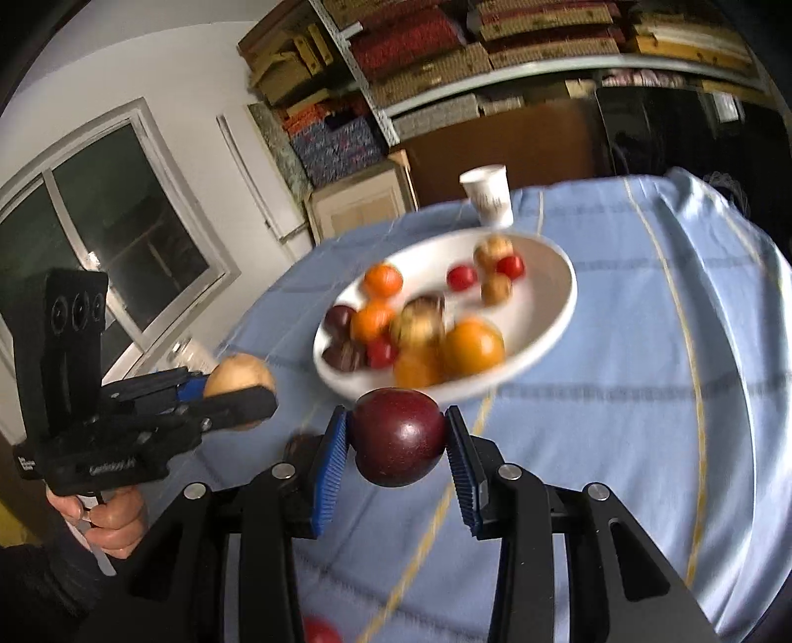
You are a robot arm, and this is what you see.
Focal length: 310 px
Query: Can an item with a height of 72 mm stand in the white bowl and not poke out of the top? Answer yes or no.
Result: no
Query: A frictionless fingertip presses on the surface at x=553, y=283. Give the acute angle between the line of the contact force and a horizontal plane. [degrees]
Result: 48 deg
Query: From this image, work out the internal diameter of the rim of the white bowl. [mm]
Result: 243 mm
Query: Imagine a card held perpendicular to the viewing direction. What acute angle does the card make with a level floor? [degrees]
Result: 58 deg
